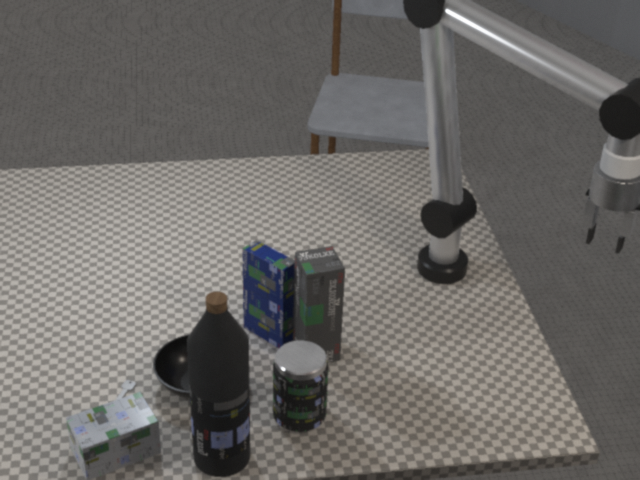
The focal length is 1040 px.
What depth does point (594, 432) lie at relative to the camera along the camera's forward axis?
294.0 cm

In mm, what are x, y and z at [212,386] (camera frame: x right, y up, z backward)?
(-152, -207, -1467)

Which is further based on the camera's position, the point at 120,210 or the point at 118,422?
the point at 120,210

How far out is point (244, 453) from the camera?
1.573 metres

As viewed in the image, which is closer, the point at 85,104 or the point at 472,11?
the point at 472,11

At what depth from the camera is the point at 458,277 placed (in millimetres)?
1980

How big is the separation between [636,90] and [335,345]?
0.640 metres

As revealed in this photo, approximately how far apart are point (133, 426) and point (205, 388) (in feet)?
0.531

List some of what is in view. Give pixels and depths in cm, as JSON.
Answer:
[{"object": "box", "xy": [268, 293], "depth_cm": 176.8}]

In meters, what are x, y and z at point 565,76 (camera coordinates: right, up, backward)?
(0.382, 0.254, -1.618)

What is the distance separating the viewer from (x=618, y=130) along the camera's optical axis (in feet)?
5.189

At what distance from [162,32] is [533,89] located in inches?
70.89

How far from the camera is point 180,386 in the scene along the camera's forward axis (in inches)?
68.00

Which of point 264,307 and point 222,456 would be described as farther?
point 264,307

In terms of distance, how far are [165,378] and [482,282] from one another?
645mm

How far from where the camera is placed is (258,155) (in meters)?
4.135

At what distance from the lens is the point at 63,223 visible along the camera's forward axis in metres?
2.112

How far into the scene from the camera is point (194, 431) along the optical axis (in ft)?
5.076
